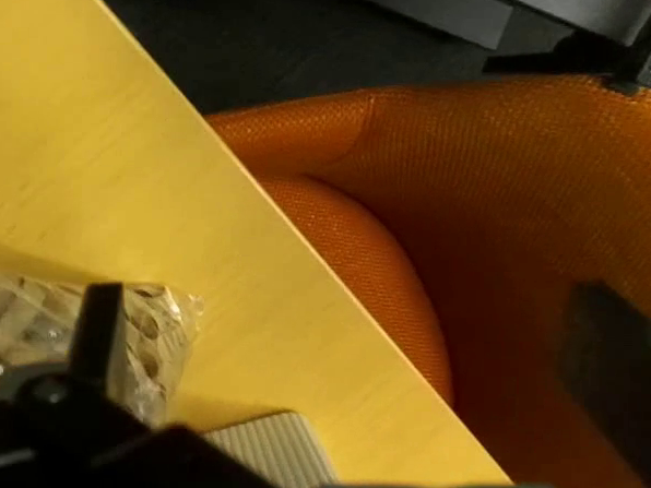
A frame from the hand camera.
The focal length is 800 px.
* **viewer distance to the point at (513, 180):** 25 inches
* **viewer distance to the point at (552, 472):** 32 inches
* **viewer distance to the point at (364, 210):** 34 inches
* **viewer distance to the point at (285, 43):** 50 inches
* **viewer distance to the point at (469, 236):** 30 inches
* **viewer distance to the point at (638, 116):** 22 inches
